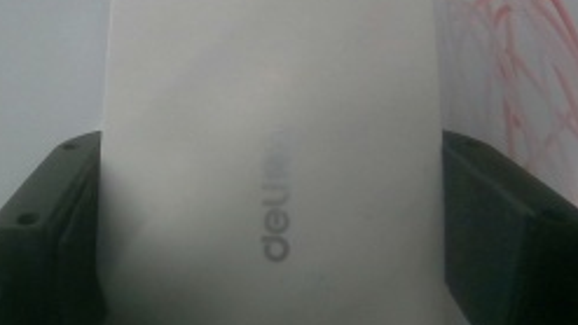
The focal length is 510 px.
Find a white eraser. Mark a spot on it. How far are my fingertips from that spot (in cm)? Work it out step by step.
Where the fingertips would meet: pixel (261, 167), depth ≈ 11.4 cm
White eraser: pixel (270, 246), depth ≈ 8.6 cm
Ahead = object depth - fingertip depth = 8.6 - 11.4 = -2.8 cm
Right of the fingertips ≈ -0.1 cm
Down from the fingertips ≈ 1.2 cm
Distance = √(ahead² + right² + down²) = √((-2.8)² + (-0.1)² + 1.2²) = 3.0 cm
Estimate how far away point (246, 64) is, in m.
0.091
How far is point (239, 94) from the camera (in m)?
0.089
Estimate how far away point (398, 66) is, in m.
0.092
